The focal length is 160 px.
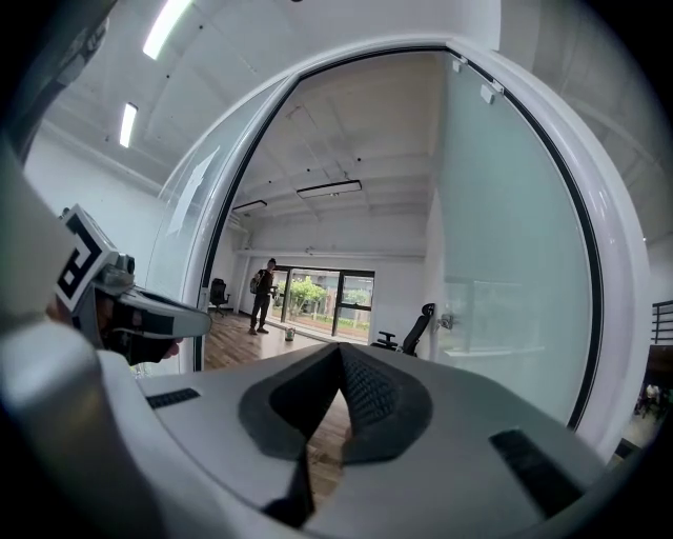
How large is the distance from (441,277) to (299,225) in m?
4.167

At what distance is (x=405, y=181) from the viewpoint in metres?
2.758

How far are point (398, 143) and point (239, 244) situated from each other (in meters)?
6.149

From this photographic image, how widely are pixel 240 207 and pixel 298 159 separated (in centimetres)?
213.2

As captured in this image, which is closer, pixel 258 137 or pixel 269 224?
pixel 258 137

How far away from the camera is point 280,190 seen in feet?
11.504

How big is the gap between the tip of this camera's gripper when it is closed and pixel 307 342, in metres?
3.847

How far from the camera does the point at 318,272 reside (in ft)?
15.550

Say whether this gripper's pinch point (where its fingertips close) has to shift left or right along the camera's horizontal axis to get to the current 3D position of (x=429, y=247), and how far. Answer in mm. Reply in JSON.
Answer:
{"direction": "right", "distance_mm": 1638}

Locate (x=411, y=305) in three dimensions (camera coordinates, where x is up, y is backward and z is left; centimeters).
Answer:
(-84.6, -313.7, -163.0)

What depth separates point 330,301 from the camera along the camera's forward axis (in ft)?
14.380

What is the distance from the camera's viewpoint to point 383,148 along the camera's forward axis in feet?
7.382

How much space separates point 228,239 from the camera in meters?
5.255

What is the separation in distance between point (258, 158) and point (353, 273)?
3544mm

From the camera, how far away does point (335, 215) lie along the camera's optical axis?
428.5 centimetres

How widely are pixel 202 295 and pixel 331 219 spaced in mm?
4166

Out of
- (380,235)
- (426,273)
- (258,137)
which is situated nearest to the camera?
(258,137)

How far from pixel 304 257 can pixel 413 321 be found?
11.414 ft

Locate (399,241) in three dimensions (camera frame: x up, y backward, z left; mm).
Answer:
(564, -3420, -1443)

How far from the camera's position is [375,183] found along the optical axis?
3.009 m

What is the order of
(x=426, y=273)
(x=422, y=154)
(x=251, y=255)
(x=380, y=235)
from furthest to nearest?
1. (x=251, y=255)
2. (x=380, y=235)
3. (x=426, y=273)
4. (x=422, y=154)

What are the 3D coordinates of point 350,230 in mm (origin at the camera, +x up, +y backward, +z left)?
(943, -4012, -390)

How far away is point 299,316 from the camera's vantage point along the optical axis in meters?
4.735

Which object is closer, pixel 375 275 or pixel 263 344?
pixel 263 344

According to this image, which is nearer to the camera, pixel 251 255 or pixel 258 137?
pixel 258 137

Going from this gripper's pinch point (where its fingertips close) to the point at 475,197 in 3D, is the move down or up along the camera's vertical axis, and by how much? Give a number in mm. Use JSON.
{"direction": "up", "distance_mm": 388}

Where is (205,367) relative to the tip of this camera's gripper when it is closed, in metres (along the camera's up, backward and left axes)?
(-1.217, -1.323, 1.618)
